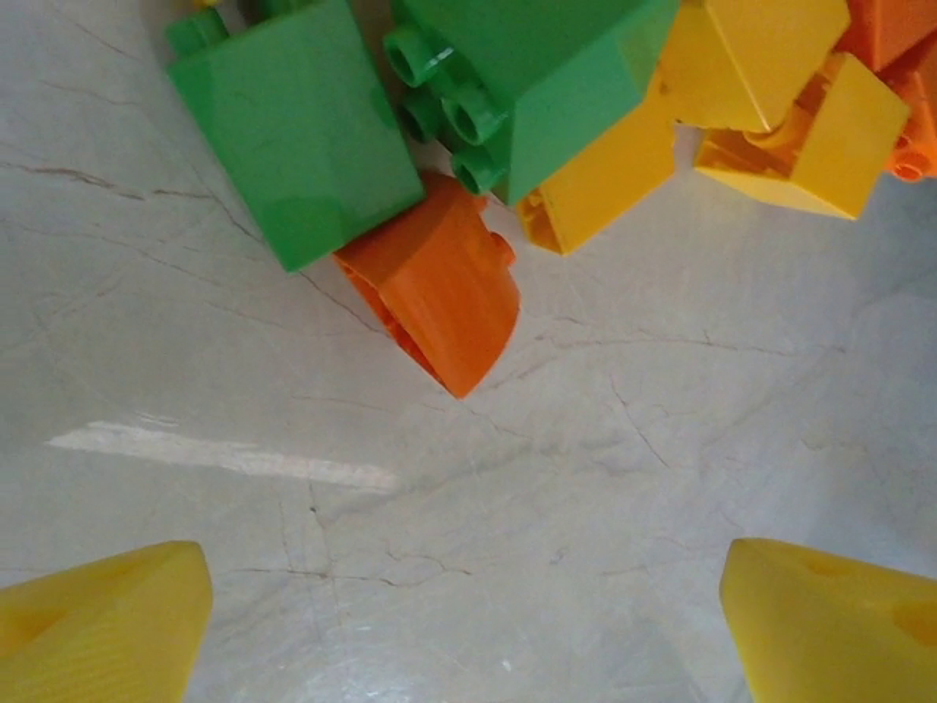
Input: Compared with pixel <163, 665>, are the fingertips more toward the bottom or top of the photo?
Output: The fingertips are closer to the top edge than pixel <163, 665>.
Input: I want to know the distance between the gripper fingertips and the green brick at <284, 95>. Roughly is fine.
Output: Something like 3 in.
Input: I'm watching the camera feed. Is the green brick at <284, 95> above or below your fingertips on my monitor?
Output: In the image, the green brick at <284, 95> is above the fingertips.
